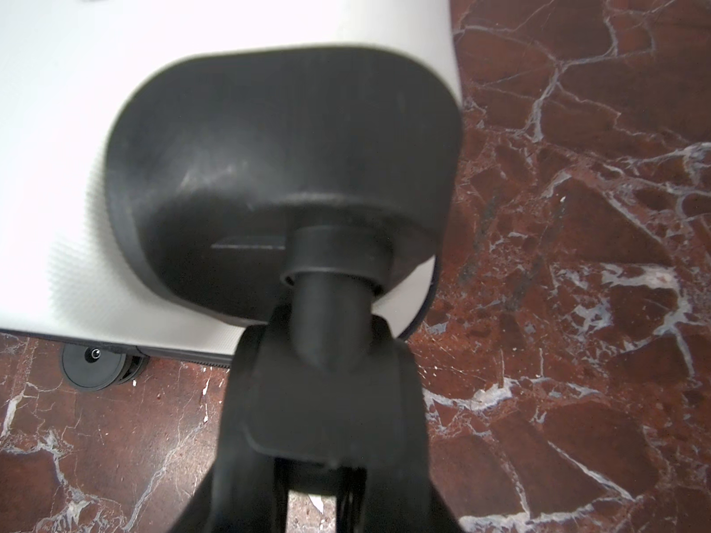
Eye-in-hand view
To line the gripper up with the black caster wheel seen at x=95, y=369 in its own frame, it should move 17.9 cm to the left and 9.8 cm down.
